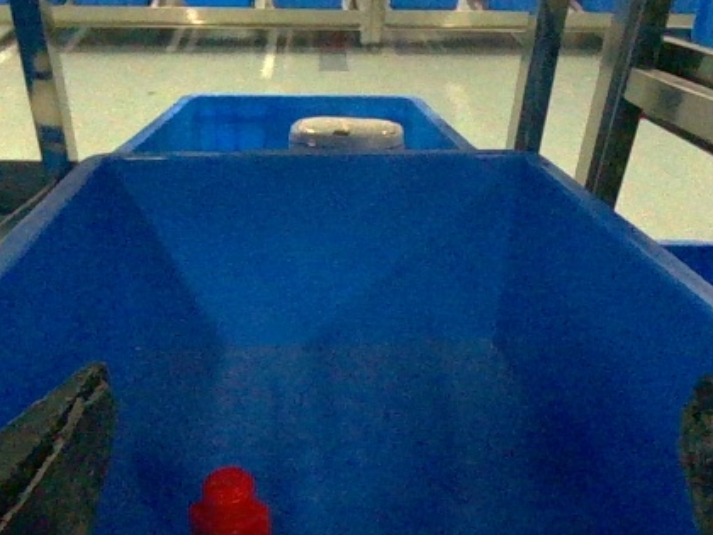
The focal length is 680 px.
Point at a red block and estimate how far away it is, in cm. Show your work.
Pixel: (231, 522)
Edges: (193, 532), (269, 524)
Apparent size = √((269 - 193)² + (532 - 524)²) = 76 px
Real size ≈ 3.9 cm
Depth = focal length · real size / apparent size = 680 · 3.9 / 76 = 34.9 cm
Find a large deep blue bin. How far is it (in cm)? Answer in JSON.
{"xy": [450, 360], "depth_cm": 56.6}
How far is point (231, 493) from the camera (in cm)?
34.7
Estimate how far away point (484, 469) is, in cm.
45.1
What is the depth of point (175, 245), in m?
0.543
